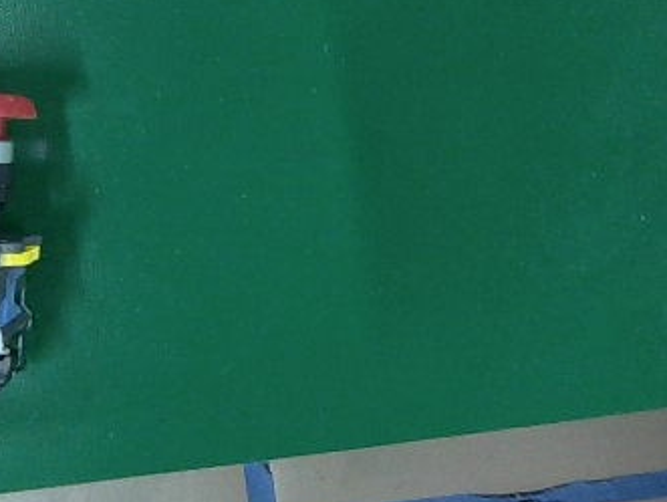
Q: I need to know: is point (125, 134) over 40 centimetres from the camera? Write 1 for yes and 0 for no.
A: 0
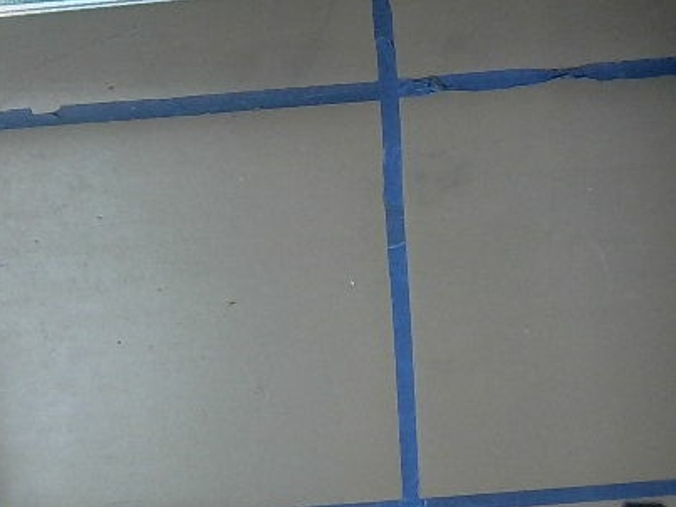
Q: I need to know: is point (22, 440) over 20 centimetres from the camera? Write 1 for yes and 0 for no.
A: 1
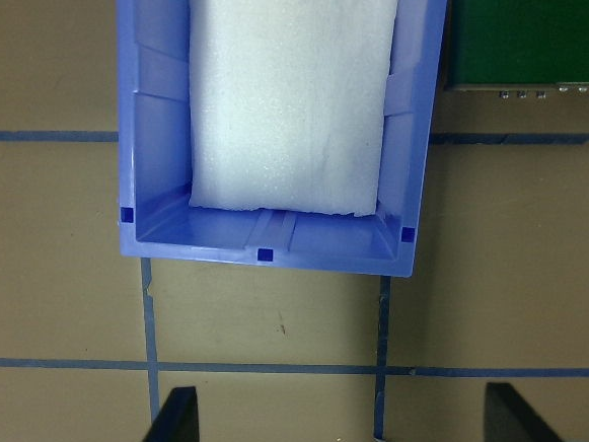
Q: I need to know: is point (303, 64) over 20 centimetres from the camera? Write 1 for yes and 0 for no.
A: 1
